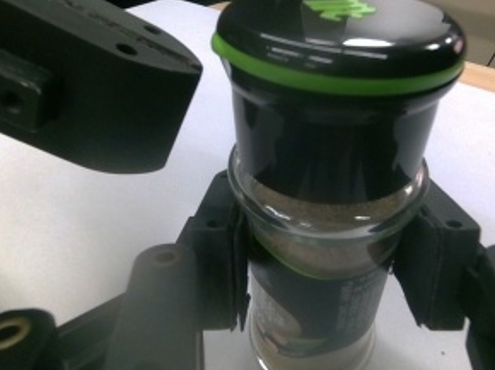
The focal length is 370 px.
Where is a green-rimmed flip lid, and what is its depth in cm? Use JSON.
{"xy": [333, 41], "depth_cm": 4.3}
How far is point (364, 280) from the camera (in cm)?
7.1
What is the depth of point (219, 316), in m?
0.070
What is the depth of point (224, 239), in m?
0.066
